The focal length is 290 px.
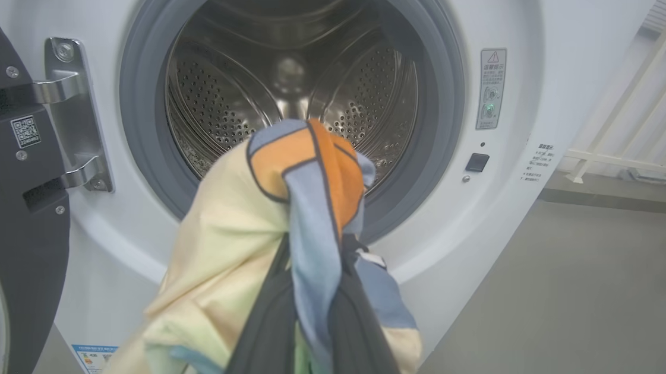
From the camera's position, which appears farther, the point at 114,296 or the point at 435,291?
the point at 435,291

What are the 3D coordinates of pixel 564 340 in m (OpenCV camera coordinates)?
(0.554, 0.368, 0.709)

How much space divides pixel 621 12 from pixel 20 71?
18.42 inches

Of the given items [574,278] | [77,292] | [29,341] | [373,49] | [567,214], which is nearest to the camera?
[29,341]

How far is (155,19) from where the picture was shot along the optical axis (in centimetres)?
20.4

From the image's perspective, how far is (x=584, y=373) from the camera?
64.1cm

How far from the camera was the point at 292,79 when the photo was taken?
1.854ft

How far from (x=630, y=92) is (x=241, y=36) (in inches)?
69.62

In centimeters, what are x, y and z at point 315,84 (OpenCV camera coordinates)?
(-3.5, -20.6, 57.7)

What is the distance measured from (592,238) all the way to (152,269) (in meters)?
1.481

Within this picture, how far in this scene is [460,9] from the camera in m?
0.236

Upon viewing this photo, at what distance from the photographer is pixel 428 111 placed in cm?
30.1

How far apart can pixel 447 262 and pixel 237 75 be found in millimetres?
474

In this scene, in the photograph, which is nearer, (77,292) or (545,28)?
(545,28)

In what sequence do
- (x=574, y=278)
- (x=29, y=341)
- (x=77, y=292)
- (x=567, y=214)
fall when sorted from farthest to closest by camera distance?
(x=567, y=214), (x=574, y=278), (x=77, y=292), (x=29, y=341)

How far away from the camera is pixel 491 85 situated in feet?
0.920

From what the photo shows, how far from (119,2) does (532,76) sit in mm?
350

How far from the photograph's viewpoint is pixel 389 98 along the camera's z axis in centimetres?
61.5

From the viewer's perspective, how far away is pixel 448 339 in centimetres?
65.3

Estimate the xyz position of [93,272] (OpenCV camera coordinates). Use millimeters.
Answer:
(-263, 94, 305)

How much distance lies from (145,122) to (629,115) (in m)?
1.985

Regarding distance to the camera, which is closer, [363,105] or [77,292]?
[77,292]

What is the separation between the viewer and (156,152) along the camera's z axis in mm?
261
